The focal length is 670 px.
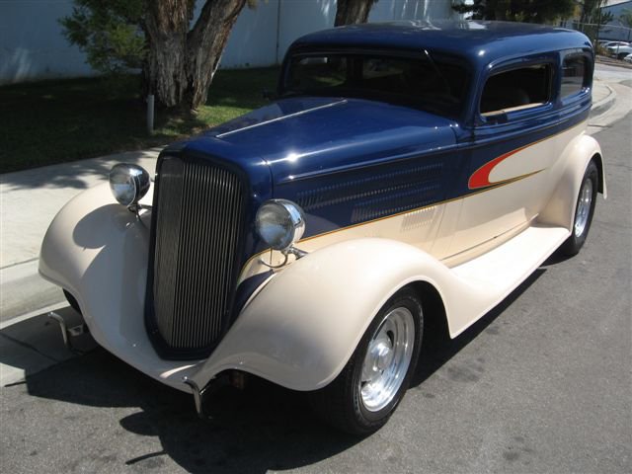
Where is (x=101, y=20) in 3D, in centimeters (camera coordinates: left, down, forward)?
(248, -250, 770)

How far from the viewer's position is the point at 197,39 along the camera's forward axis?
8680 mm

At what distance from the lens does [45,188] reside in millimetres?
6199

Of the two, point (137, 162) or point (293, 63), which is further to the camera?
point (137, 162)

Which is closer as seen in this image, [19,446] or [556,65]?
[19,446]

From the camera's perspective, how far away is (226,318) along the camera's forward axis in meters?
3.16

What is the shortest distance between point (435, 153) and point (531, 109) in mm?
1204

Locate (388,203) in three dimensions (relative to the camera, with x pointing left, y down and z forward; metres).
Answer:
(-0.40, -0.18, 3.66)

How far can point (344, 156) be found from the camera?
3.36 meters

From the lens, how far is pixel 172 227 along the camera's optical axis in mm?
3320

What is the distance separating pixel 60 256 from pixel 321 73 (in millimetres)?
2265

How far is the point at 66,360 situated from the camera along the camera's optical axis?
3.70m

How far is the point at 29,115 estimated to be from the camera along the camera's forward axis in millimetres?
8562

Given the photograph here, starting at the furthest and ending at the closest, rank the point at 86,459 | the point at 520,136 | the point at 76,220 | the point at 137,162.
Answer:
the point at 137,162
the point at 520,136
the point at 76,220
the point at 86,459

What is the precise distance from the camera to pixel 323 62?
15.7 ft

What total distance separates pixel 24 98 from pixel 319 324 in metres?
8.36

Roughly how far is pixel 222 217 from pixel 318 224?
0.51 meters

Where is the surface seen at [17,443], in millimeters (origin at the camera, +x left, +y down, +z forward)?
(1330, 921, 2973)

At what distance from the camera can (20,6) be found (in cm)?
1069

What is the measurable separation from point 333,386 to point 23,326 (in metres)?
2.14

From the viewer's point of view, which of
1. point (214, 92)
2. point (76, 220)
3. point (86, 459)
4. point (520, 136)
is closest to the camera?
point (86, 459)

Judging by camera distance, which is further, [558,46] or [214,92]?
[214,92]

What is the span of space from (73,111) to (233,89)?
379cm
